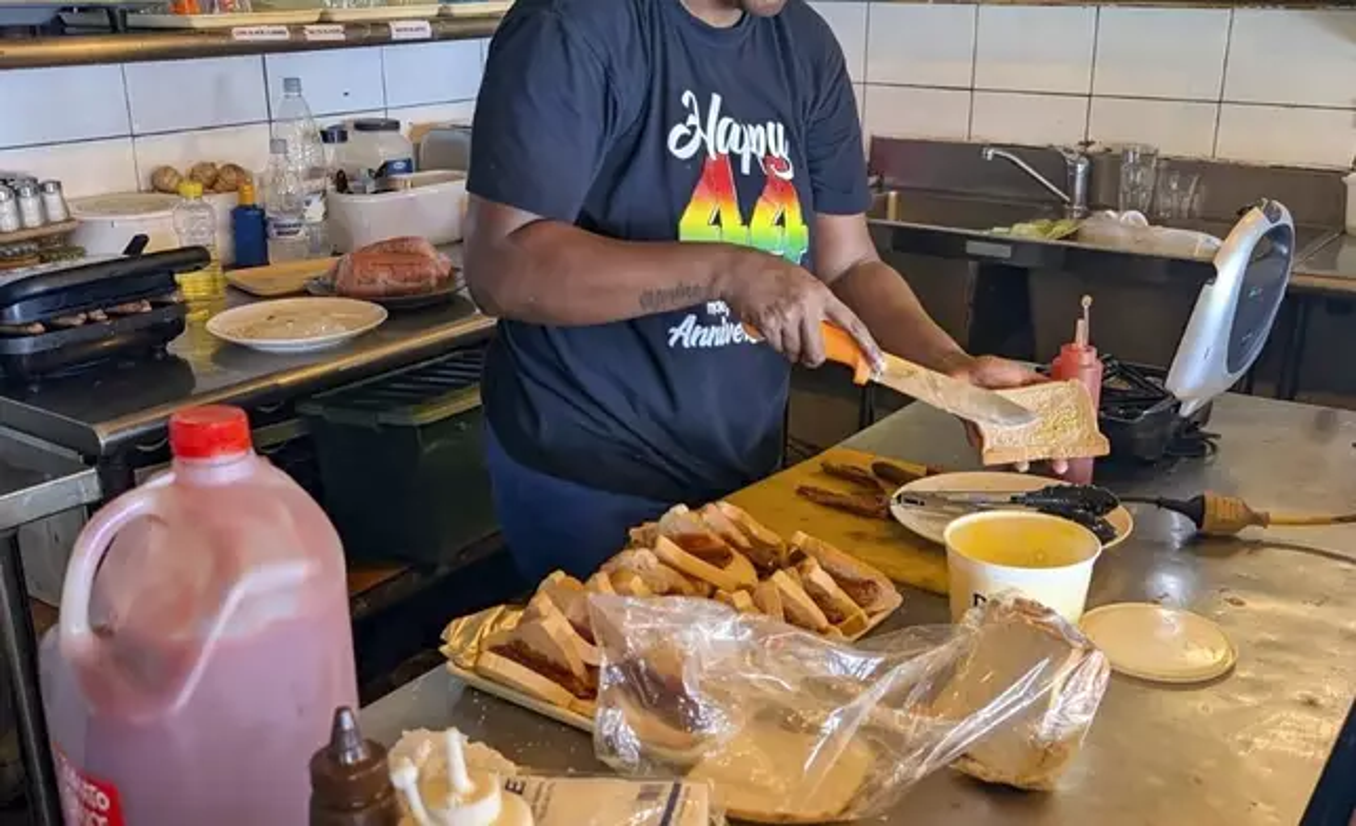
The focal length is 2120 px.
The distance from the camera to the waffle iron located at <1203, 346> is 224 cm.
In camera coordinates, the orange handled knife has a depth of 201 cm.
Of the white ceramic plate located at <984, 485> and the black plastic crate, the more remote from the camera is the black plastic crate.
